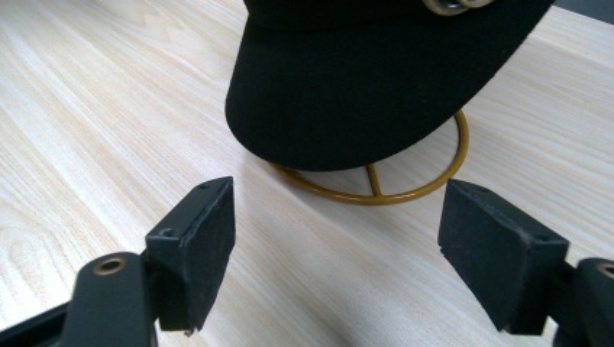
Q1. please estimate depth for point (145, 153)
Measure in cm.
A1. About 20.2 cm.

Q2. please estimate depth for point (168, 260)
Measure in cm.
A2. About 6.5 cm.

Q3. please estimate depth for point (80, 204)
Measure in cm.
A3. About 17.7 cm.

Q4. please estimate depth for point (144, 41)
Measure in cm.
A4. About 27.8 cm.

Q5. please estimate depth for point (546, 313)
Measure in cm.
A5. About 7.0 cm.

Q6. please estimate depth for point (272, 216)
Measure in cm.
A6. About 18.2 cm.

